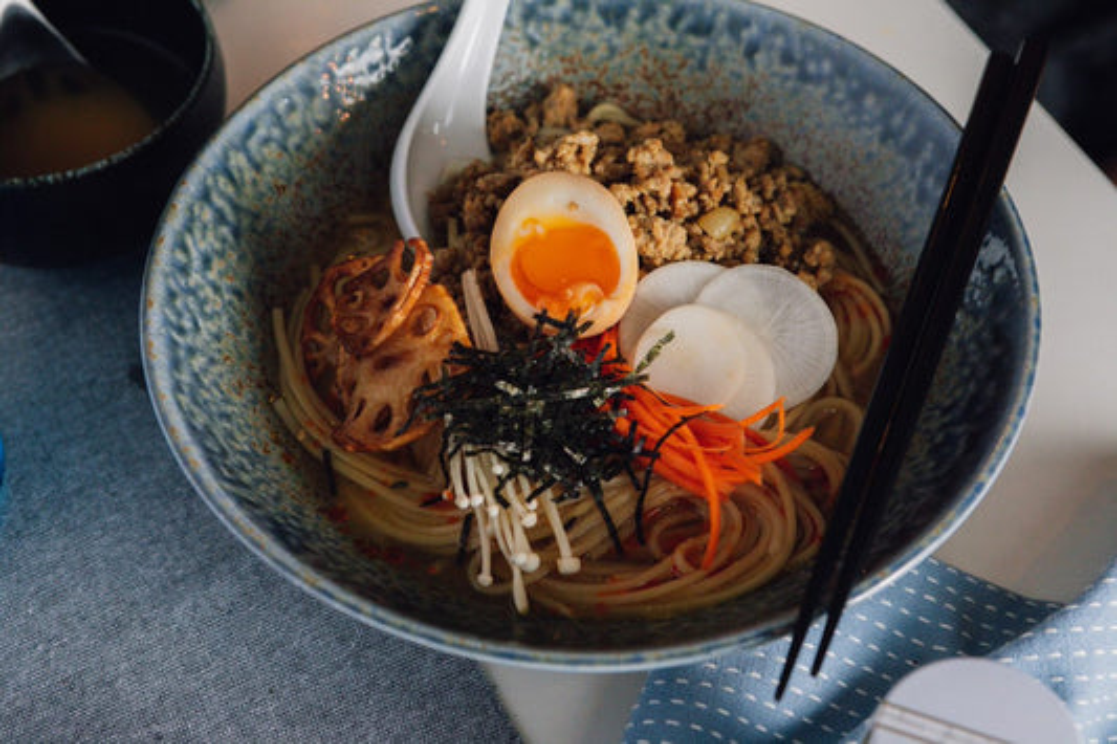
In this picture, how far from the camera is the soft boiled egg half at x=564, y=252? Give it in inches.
17.8in
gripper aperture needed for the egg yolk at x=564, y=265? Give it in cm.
3.6cm
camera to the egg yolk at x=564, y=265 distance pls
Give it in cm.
45.2cm
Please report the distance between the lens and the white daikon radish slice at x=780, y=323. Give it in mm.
442mm
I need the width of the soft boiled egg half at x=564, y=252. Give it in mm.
47mm
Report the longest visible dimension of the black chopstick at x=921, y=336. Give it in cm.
19.1cm
